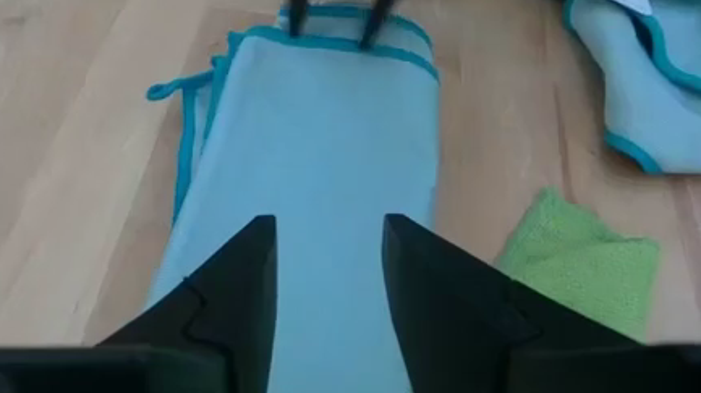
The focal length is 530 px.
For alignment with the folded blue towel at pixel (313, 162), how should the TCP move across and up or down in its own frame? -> right by 0.001 meters / down by 0.021 meters
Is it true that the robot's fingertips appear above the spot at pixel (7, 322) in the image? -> yes
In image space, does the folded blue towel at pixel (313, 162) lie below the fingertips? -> no
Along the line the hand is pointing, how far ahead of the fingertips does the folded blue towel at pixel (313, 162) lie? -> 0.100 meters
